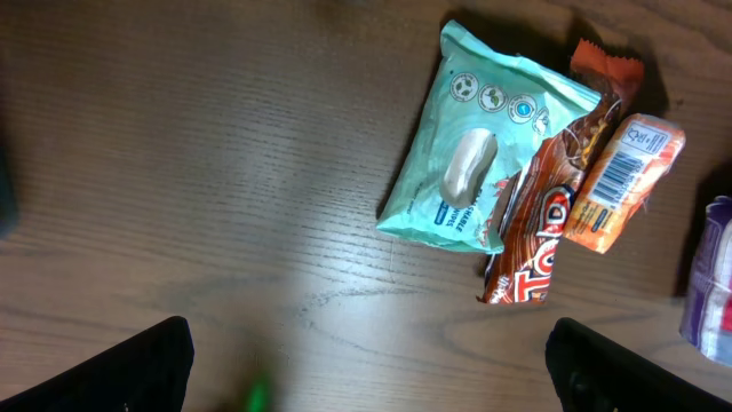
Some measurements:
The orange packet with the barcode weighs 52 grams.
Looking at the orange packet at <622, 182>, how wide is it? No need to be exact. Reply in plain English.
Answer:
The true width of the orange packet at <622, 182> is 0.03 m.
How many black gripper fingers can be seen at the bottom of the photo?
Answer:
There are two black gripper fingers.
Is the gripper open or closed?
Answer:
The gripper is open.
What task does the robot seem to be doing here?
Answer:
Picking up packaged items
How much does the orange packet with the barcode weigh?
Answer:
The orange packet weighs 52 grams.
